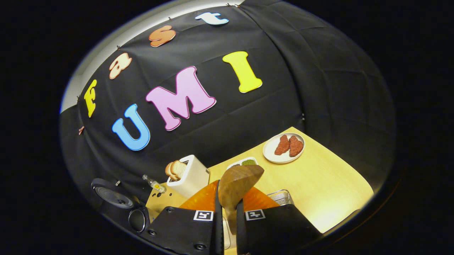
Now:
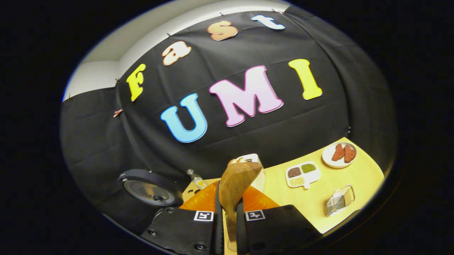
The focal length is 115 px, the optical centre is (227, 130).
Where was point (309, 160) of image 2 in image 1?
[250, 155]
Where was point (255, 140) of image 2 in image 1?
[195, 140]
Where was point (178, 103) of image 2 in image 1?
[123, 114]
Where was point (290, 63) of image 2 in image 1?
[224, 58]
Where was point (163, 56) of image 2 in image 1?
[110, 69]
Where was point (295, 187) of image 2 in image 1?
hidden
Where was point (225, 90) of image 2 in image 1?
[158, 97]
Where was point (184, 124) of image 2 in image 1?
[131, 134]
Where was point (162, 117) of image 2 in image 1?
[113, 129]
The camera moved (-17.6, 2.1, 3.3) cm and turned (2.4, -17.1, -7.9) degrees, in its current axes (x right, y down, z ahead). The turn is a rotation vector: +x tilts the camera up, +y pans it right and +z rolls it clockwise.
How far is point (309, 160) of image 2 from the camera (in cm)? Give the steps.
Same point in image 1: (250, 155)
Lens distortion: too large to triangulate
Estimated depth ~ 47.5 cm
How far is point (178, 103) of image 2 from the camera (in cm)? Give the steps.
Same point in image 1: (123, 114)
Lens distortion: too large to triangulate
Estimated depth ~ 68.8 cm
